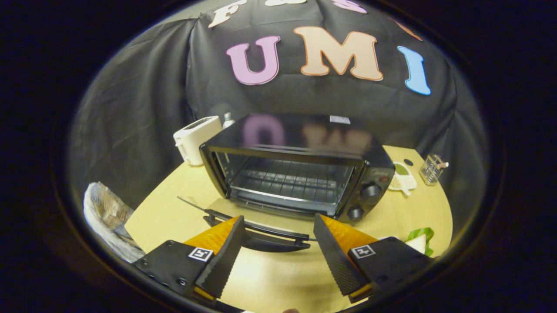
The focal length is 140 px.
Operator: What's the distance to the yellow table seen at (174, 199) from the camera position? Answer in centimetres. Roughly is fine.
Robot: 38 centimetres
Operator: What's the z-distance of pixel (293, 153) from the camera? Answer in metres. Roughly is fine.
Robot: 0.19 metres
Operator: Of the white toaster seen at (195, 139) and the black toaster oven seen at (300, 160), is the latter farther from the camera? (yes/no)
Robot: No
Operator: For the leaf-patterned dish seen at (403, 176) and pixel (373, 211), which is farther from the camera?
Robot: The leaf-patterned dish seen at (403, 176)
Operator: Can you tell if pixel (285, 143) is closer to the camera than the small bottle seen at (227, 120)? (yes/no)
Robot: Yes
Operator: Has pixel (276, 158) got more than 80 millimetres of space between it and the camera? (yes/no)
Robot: Yes
